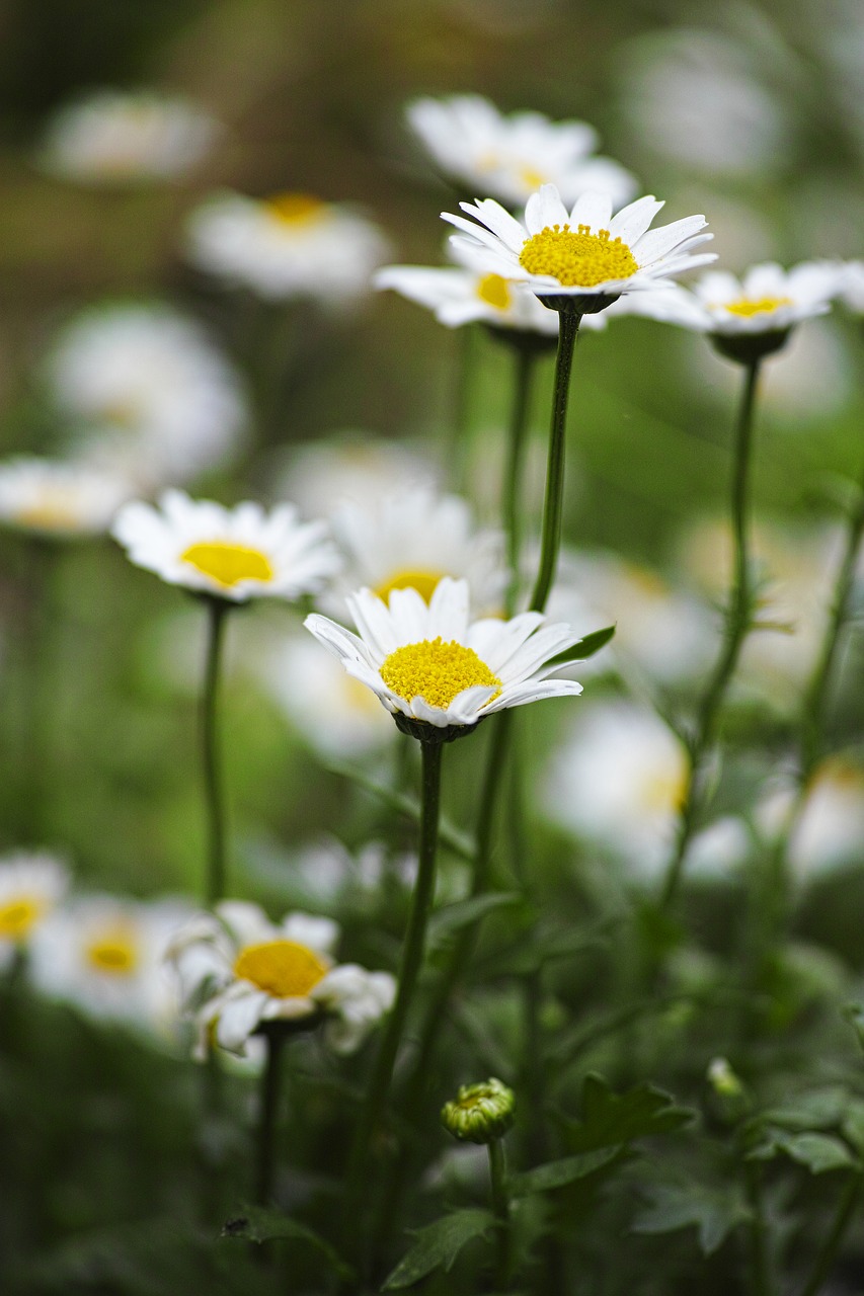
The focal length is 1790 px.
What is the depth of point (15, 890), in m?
0.36
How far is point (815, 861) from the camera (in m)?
0.43
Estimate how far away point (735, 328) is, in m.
0.26
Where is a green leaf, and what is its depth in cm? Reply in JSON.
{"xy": [282, 1229], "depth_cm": 24.6}
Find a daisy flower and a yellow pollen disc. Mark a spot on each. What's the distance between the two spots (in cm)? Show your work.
Daisy flower: pixel (447, 657), depth ~ 23.4 cm
Yellow pollen disc: pixel (577, 257), depth ~ 22.5 cm
Offset across the image ~ 5.3 cm
Depth offset = 23.4 - 22.5 = 0.9 cm
Distance = sqrt(offset across the image**2 + depth offset**2) = sqrt(5.3**2 + 0.9**2) = 5.4 cm
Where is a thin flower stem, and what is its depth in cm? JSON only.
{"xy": [730, 639], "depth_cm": 28.2}
